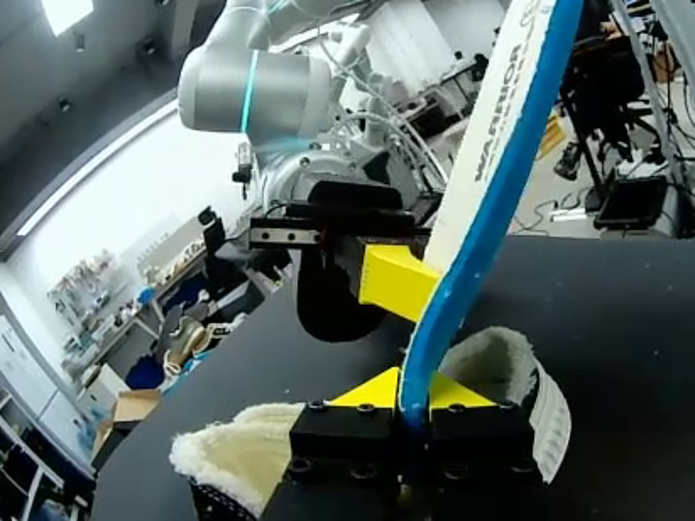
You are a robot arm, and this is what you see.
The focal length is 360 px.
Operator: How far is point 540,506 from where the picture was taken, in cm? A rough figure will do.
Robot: 5
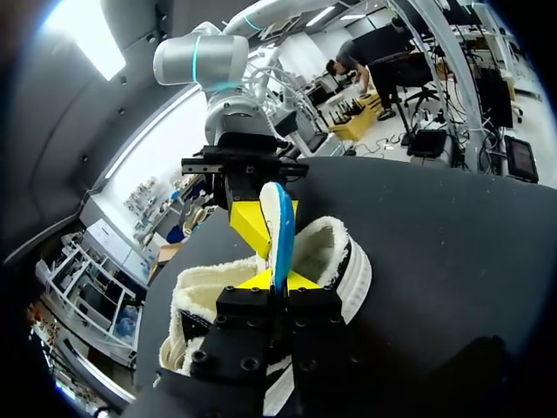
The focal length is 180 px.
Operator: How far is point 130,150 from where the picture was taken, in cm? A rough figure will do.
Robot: 327
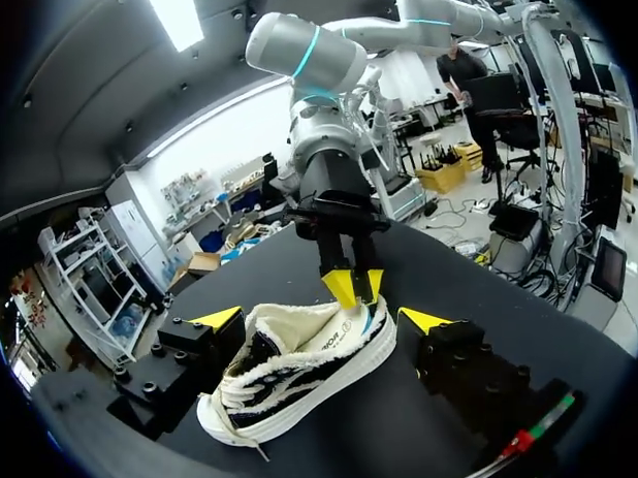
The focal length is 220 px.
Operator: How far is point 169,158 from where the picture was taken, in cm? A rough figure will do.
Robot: 370
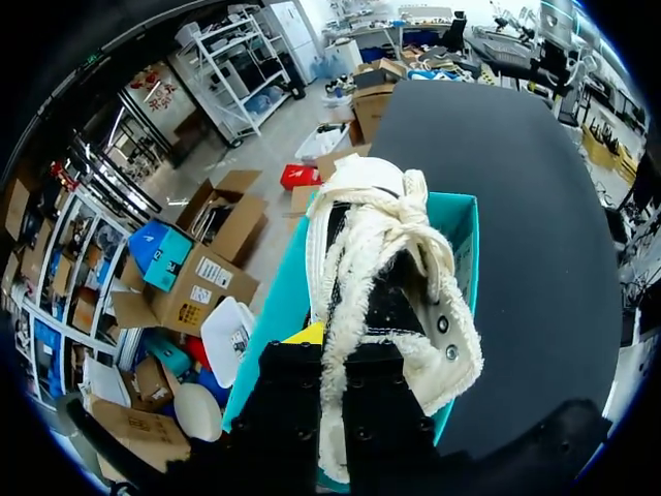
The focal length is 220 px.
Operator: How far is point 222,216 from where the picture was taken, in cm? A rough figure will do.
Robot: 139
